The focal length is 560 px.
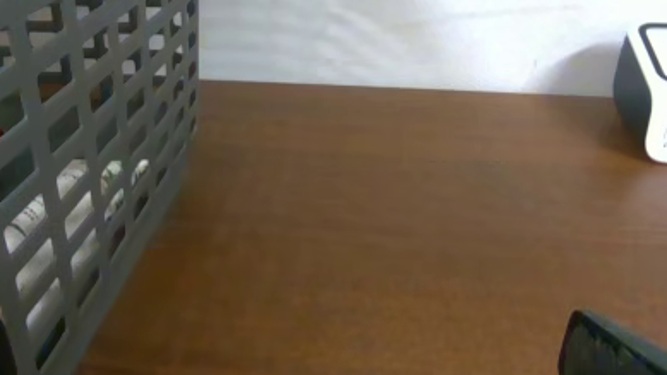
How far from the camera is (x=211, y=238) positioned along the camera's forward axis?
15.79 inches

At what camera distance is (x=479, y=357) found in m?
0.322

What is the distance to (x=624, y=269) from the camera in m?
0.386

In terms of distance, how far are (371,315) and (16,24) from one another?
25.0cm

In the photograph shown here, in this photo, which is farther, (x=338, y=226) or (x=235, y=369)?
(x=338, y=226)

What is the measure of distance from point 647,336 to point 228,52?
0.490 meters

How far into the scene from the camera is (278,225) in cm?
41.7

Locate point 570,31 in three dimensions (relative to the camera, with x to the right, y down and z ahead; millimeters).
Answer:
(244, -162, 582)

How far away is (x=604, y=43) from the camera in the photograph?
585 mm

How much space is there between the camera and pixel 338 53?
623mm

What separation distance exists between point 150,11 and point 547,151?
37.1 centimetres

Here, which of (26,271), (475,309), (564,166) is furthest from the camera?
(564,166)

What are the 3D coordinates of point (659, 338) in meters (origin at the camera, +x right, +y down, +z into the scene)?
(0.186, 0.086, 0.338)

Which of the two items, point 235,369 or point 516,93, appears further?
point 516,93

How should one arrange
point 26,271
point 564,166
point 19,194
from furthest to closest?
1. point 564,166
2. point 26,271
3. point 19,194

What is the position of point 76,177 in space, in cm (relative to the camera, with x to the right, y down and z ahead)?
(-11.9, -0.5, 24.9)

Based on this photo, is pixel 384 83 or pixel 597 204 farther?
pixel 384 83

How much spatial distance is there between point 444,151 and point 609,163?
140mm

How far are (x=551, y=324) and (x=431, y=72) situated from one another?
1.147ft

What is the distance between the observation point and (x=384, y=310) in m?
0.347

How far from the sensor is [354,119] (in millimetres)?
564

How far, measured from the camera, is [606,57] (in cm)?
59.2

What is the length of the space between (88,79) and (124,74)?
0.143 ft
